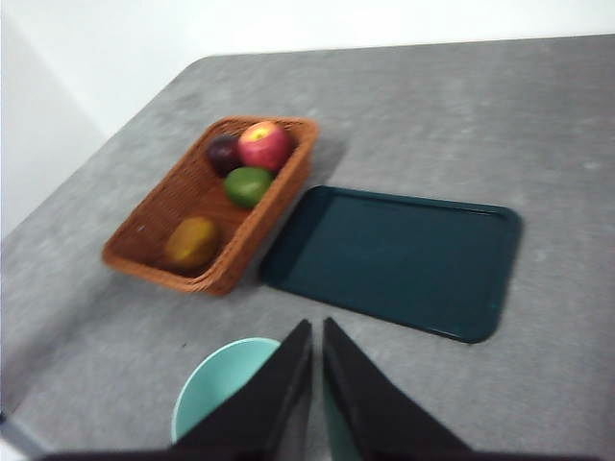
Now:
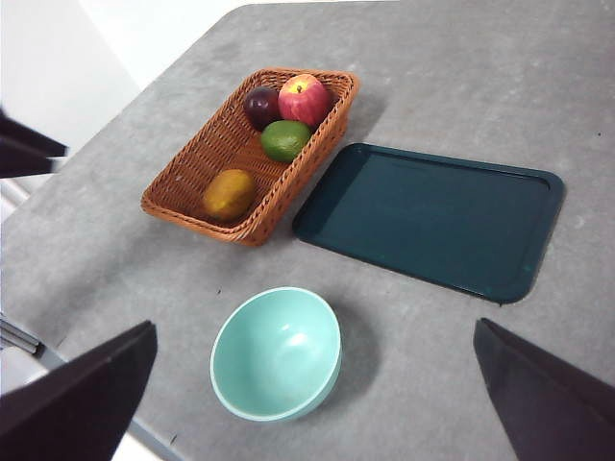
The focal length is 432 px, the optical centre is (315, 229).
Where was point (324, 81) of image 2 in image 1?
[284, 127]
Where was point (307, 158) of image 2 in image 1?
[269, 203]
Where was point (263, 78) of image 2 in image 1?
[225, 126]
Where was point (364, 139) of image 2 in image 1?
[327, 182]
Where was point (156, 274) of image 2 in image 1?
[117, 330]
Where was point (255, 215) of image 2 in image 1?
[218, 263]
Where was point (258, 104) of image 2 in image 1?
[220, 151]
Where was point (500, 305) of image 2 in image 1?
[469, 345]
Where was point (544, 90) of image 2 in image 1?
[495, 129]
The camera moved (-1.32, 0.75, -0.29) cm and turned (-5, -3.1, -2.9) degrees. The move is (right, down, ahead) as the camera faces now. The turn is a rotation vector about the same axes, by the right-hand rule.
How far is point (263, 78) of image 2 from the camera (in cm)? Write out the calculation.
In image 1: (225, 126)
Lens distortion: small
Without the rotation = (225, 126) rotated by (5, 3.1, 2.9) degrees = (254, 82)
Parallax in x = 254 - 263 = -9 px, too small to triangulate
Estimated depth ~ 64.5 cm
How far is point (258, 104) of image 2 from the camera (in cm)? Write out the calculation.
In image 1: (220, 151)
Lens distortion: small
Without the rotation = (220, 151) rotated by (5, 3.1, 2.9) degrees = (248, 108)
Parallax in x = 248 - 258 = -10 px
Pixels from centre = 248 - 315 = -67 px
Depth = (focal length * move right - pixels from centre * move ahead) / parallax = (432 * (-1.32) - (-67) * (-0.29)) / (-10) = (-570.24 - 19.43) / (-10) = -589.67 / (-10) = 59.0 cm
